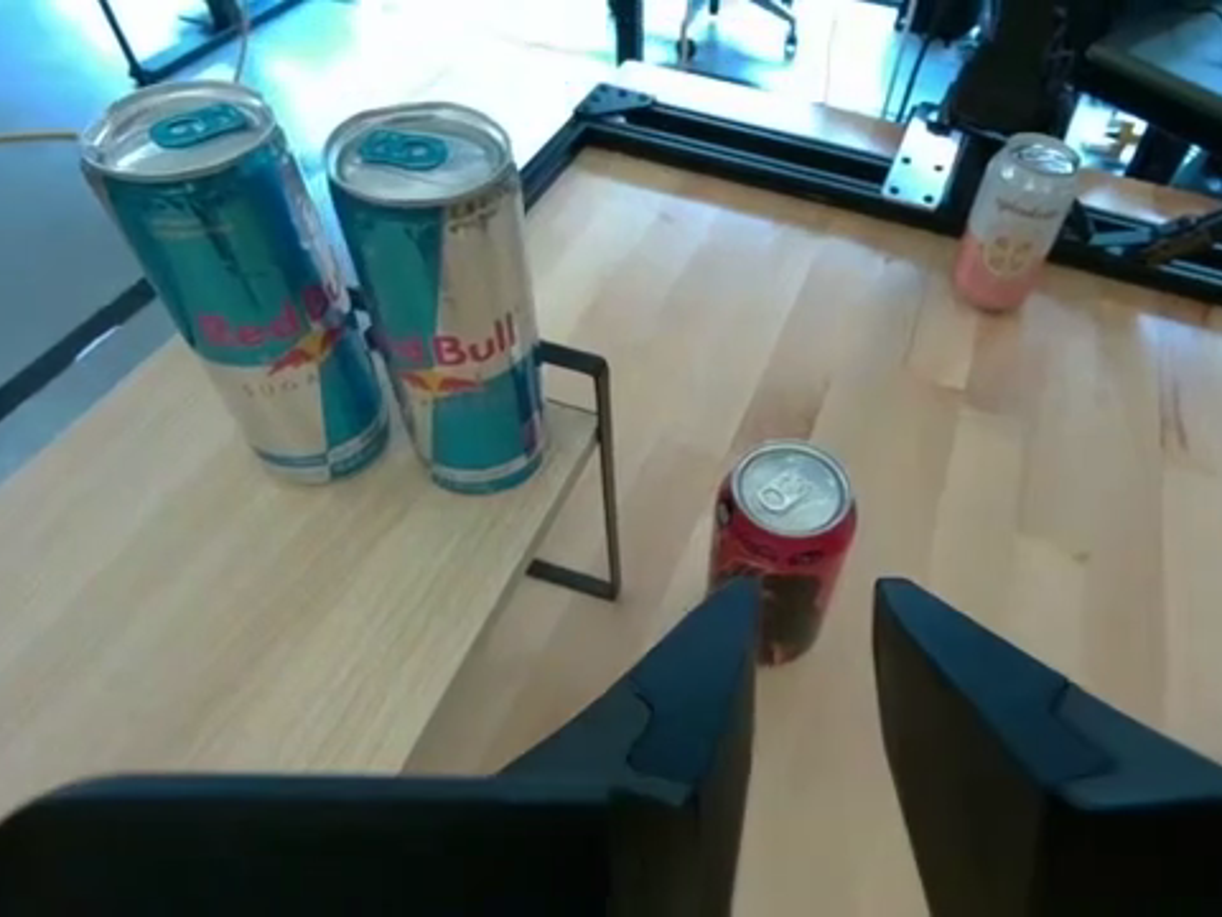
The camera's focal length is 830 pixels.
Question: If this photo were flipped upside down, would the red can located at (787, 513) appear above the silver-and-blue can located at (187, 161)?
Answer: yes

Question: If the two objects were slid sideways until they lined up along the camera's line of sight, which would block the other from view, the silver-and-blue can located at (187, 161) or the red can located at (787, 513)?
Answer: the silver-and-blue can

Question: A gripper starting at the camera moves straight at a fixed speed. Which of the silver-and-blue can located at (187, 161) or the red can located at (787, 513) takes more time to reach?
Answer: the red can

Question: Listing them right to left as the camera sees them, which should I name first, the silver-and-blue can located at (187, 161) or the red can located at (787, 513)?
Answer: the red can

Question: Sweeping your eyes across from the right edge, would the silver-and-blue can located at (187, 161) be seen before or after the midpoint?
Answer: after

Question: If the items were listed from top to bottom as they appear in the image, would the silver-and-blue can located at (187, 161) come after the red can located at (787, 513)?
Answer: no

